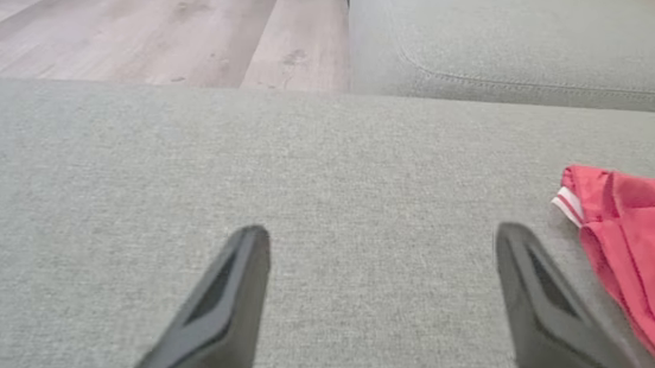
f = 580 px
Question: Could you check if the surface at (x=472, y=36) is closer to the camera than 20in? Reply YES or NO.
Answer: NO.

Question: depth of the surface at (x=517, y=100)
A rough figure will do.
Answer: Approximately 25in.

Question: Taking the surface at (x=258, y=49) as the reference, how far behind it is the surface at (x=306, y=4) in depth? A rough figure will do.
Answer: Approximately 17in.

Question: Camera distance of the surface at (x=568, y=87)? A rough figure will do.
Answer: Approximately 24in.

